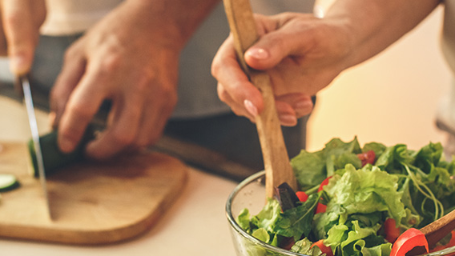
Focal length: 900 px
Need depth of the knife @ <34, 137> from the camera.
91.7cm
Tell me the width of the cucumber @ <56, 153> in the real world.
3.9cm
What distance separates the cucumber @ <56, 153> from the camera?
97.9cm
